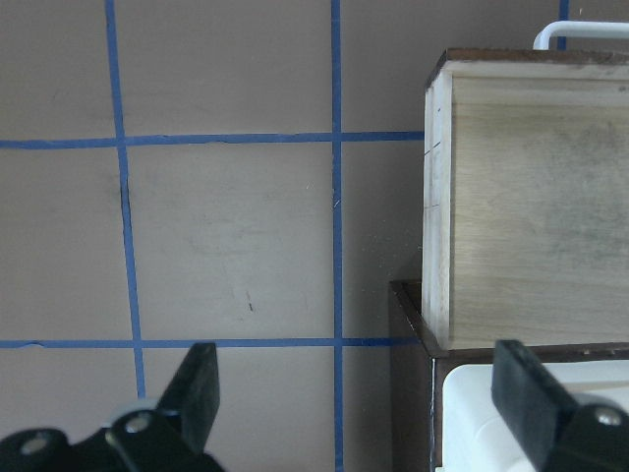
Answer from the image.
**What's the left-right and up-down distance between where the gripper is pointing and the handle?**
0.206 m right, 0.156 m up

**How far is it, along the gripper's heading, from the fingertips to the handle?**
~0.247 m

